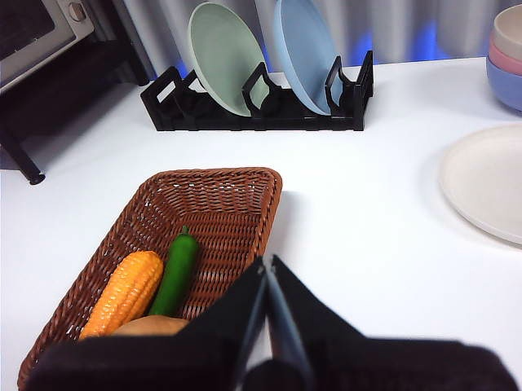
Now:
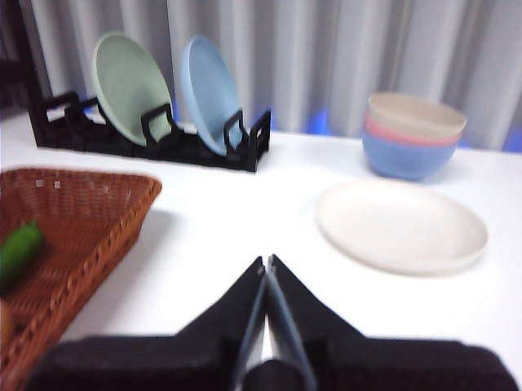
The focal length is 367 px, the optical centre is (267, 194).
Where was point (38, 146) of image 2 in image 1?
[158, 131]
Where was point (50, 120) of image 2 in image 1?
[160, 100]
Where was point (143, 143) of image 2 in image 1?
[248, 114]
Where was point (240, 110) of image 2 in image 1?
[337, 56]
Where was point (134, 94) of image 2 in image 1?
[229, 63]
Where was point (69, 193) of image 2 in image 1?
[203, 191]
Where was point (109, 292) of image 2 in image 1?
hidden
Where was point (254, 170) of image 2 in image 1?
[361, 128]
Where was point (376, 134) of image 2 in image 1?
[506, 70]
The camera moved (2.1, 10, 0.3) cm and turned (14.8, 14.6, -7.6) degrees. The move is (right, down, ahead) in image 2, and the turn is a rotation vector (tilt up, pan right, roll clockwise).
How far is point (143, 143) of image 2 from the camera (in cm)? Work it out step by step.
Same point in image 1: (248, 114)
Lens distortion: small
Corrected for the turn = (248, 114) rotated by (-14.8, -14.6, 7.6) degrees = (157, 201)
Parallax in y = 201 - 143 = 58 px
Pixels from centre = 201 - 194 = 7 px
Depth = (focal length * move down - pixels from centre * move ahead) / parallax = (367 * 10 - 7 * 0.3) / 58 = (3670 - 2.1) / 58 = 3667.9 / 58 = 63.2 cm
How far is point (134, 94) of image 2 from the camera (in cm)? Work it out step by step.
Same point in image 1: (229, 63)
Lens distortion: small
Corrected for the turn = (229, 63) rotated by (-14.8, -14.6, 7.6) degrees = (147, 149)
Parallax in y = 149 - 94 = 55 px
Pixels from centre = 149 - 194 = -45 px
Depth = (focal length * move down - pixels from centre * move ahead) / parallax = (367 * 10 - (-45) * 0.3) / 55 = (3670 - (-13.5)) / 55 = 3683.5 / 55 = 67.0 cm
